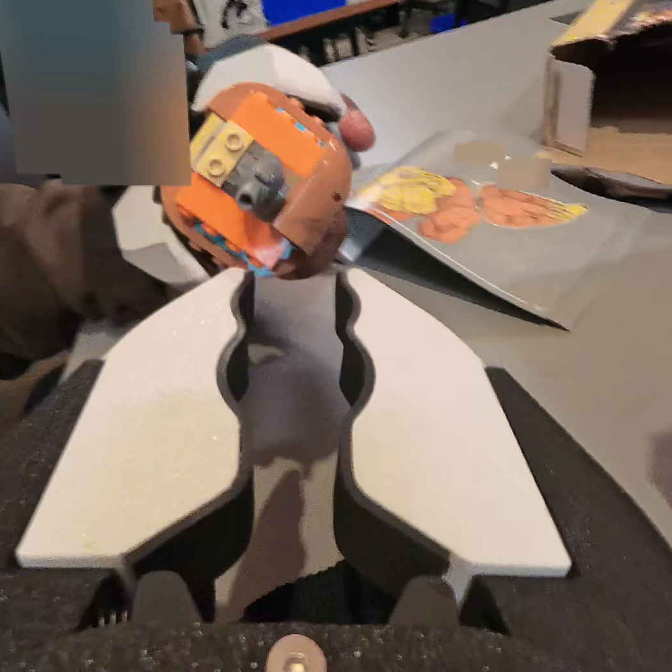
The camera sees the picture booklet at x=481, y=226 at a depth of 315 mm.
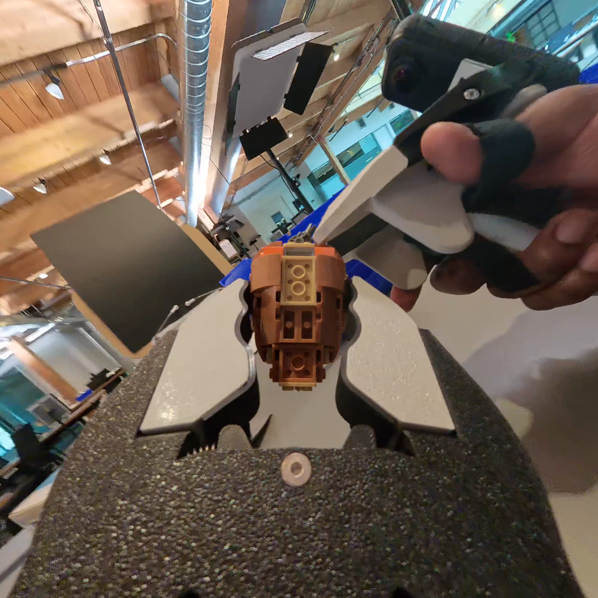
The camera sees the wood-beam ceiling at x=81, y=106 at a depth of 2781 mm.
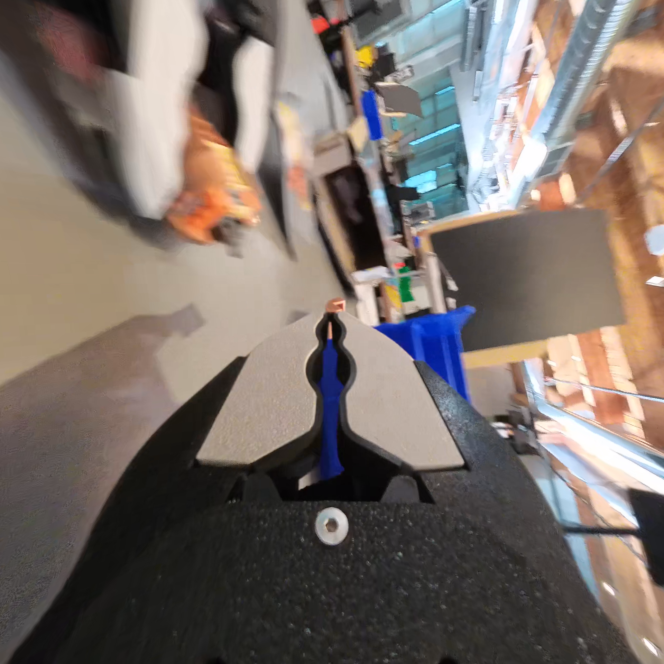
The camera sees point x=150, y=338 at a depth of 155 mm.
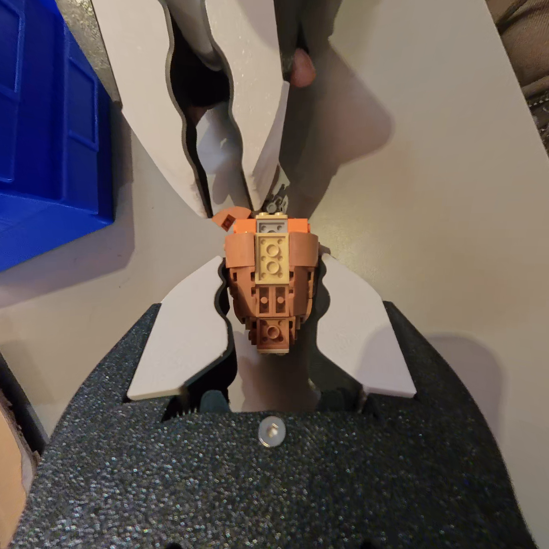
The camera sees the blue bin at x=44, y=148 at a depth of 172 mm.
